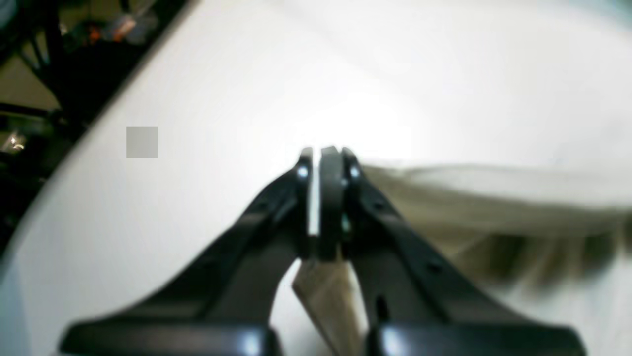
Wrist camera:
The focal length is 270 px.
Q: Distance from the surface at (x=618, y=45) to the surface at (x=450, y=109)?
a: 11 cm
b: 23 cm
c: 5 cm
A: b
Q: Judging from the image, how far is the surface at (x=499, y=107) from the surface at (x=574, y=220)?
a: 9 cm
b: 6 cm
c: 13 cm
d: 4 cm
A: c
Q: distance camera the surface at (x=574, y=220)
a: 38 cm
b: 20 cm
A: b
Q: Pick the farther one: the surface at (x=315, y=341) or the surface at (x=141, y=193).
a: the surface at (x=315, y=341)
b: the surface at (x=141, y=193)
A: b
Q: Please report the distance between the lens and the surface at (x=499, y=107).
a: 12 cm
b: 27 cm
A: b
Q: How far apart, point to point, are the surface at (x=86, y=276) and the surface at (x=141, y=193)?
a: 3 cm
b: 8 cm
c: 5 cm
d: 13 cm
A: b
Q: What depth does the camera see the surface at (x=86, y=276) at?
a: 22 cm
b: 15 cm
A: a
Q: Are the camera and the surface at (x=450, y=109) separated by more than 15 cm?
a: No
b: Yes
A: b
